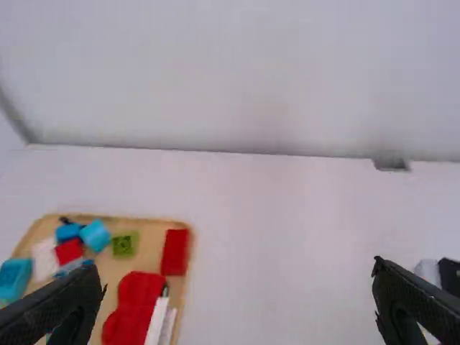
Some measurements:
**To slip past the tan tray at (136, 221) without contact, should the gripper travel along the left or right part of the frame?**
Right

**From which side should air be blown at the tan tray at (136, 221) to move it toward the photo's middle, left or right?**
Left

